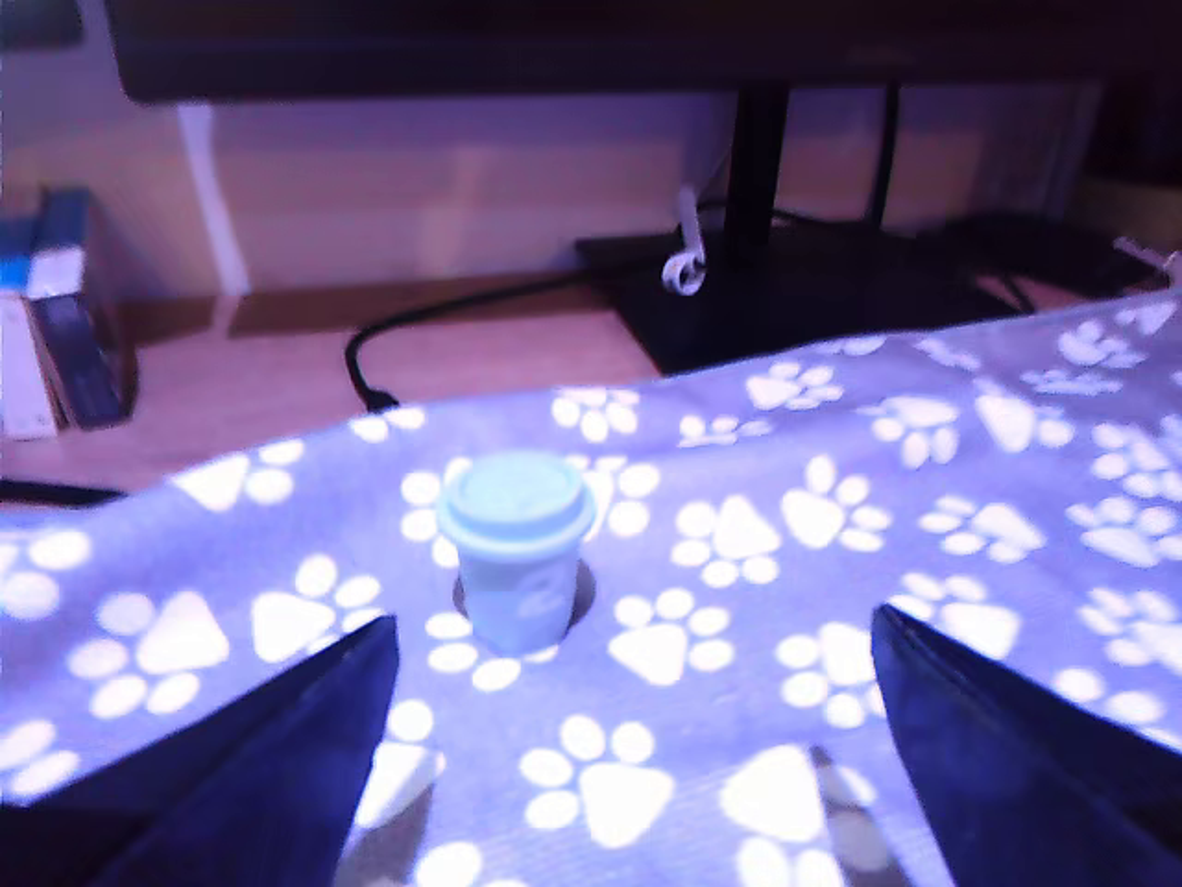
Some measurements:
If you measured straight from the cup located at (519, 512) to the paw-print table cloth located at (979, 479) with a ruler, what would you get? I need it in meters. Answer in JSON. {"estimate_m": 0.162}
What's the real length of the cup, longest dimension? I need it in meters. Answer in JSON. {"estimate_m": 0.047}
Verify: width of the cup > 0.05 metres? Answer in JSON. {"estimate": false}
